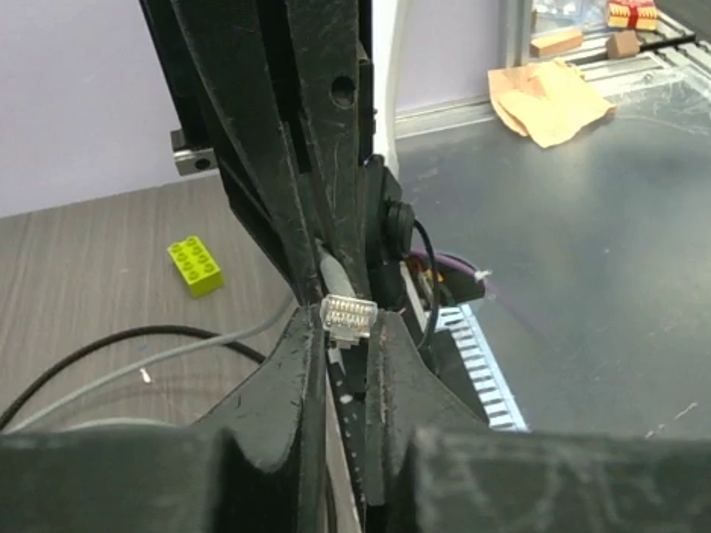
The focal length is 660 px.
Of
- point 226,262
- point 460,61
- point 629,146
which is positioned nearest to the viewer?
point 226,262

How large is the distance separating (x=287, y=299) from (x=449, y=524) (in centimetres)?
56.3

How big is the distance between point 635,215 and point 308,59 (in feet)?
1.739

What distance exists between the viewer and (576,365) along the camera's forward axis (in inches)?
20.12

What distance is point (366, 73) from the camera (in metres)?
0.196

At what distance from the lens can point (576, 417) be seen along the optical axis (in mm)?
478

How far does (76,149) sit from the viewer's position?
2.437 feet

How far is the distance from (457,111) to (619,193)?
234mm

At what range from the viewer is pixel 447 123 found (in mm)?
791

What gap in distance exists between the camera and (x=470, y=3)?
74.1 centimetres

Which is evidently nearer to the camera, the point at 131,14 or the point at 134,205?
the point at 131,14

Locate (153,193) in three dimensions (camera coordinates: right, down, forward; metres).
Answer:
(-0.234, -0.086, 0.758)

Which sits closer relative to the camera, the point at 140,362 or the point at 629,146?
the point at 140,362

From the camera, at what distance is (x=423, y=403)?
0.091 m

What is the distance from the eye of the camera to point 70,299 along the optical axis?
2.087 ft

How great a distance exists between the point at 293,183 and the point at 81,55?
58.7 centimetres

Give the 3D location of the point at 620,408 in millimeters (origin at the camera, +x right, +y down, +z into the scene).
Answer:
(194, 103, 480)

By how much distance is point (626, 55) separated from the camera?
876 millimetres

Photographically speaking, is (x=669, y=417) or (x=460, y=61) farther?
(x=460, y=61)

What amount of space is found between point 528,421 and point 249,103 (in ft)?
1.207

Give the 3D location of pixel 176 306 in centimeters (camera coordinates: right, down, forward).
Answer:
(-16.7, 3.7, 61.3)

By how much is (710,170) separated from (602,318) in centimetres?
25.4

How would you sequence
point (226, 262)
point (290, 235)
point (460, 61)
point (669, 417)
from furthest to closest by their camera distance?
point (460, 61) → point (226, 262) → point (669, 417) → point (290, 235)
